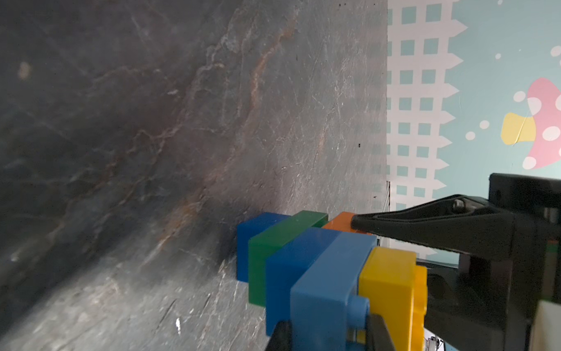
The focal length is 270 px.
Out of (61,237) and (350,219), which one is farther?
(350,219)

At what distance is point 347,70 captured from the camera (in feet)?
1.05

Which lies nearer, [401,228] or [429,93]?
[401,228]

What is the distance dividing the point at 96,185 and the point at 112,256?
0.077 ft

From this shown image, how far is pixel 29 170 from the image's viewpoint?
83mm

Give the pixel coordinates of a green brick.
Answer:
(257, 269)

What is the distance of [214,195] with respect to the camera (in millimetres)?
143

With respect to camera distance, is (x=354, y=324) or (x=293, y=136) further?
(x=293, y=136)

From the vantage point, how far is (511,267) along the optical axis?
11.2 cm

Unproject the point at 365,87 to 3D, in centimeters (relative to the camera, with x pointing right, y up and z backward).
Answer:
(13.5, 12.8, -41.7)

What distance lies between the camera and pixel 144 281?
0.11 m

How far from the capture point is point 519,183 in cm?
12.9

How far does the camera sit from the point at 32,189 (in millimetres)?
84

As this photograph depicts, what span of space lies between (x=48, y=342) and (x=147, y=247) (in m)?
0.04

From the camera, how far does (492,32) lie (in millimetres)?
495

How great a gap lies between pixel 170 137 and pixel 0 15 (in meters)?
0.05

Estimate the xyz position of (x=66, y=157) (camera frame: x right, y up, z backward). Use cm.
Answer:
(-6.0, 0.5, -9.0)

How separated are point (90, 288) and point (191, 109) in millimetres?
71
